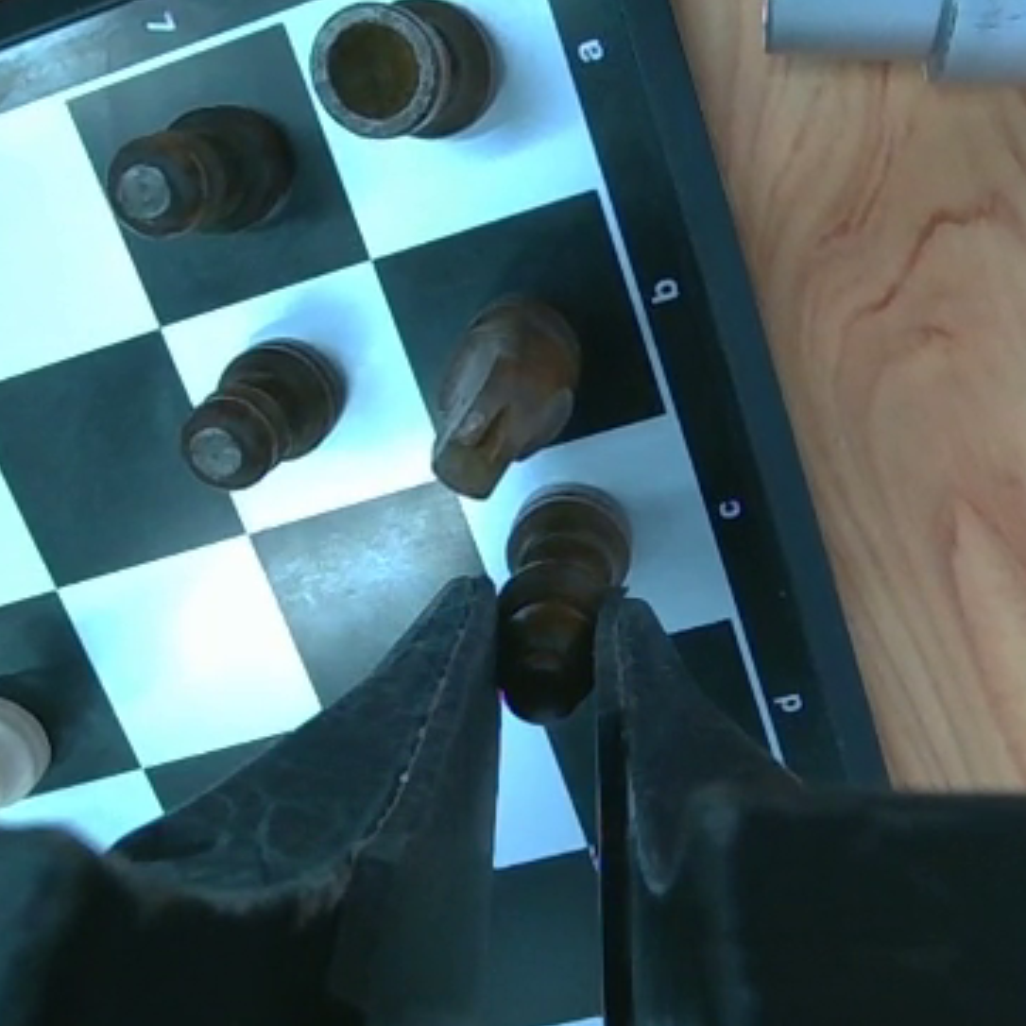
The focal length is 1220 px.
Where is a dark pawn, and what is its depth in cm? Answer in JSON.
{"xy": [270, 409], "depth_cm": 15.0}
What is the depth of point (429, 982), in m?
0.086
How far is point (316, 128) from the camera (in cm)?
15.7
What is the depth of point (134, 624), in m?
0.181
